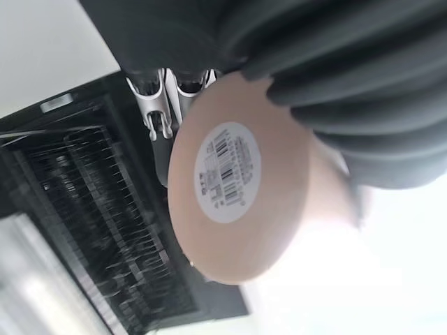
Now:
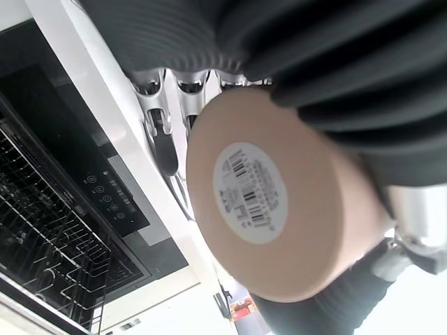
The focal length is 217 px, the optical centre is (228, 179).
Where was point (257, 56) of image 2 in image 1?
on the gripper
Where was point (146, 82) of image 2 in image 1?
on the gripper
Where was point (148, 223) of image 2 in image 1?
hidden
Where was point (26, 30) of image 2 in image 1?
hidden
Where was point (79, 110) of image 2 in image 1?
hidden
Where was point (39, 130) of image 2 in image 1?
[144, 148]
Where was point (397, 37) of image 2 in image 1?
on the gripper
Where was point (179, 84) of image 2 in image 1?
on the gripper
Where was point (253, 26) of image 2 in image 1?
on the gripper
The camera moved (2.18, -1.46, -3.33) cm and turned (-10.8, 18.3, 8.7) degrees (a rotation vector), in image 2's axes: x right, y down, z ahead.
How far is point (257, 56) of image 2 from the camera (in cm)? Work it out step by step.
Same point in image 1: it moves with the camera, so can't triangulate
Depth ≈ 5.8 cm
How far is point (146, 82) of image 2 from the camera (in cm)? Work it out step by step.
Same point in image 1: it moves with the camera, so can't triangulate
Depth ≈ 9.7 cm
